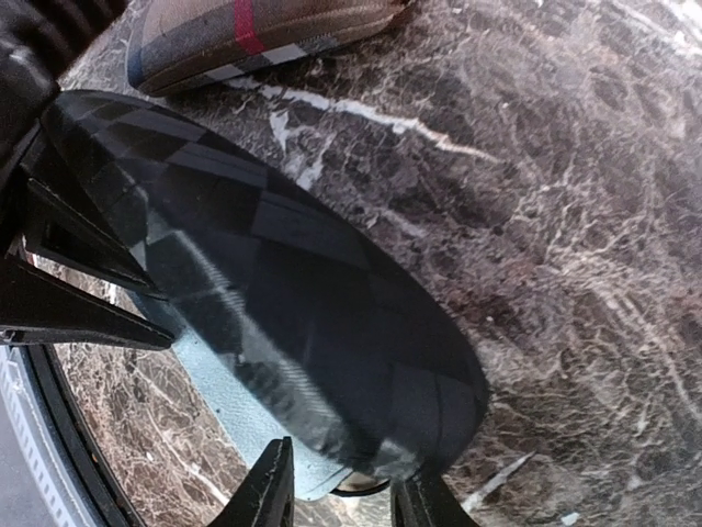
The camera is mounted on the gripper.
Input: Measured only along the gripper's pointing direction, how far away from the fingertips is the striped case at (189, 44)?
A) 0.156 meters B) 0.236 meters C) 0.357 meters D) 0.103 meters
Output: D) 0.103 meters
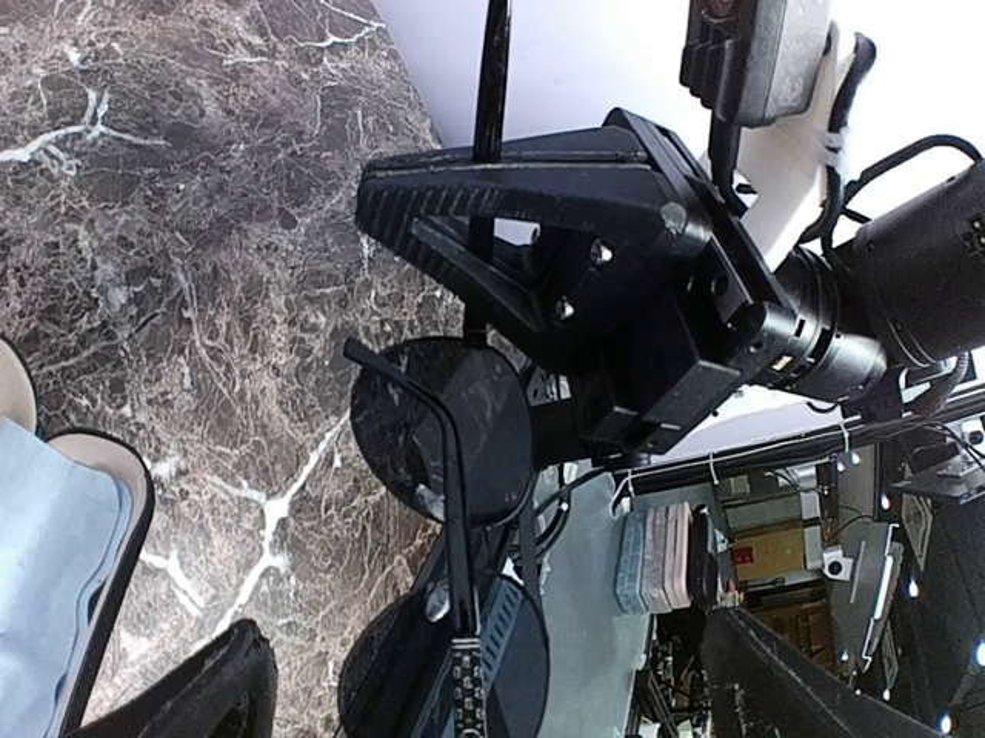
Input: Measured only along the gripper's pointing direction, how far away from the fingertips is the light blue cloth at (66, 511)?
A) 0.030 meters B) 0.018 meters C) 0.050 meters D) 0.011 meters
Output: C) 0.050 meters
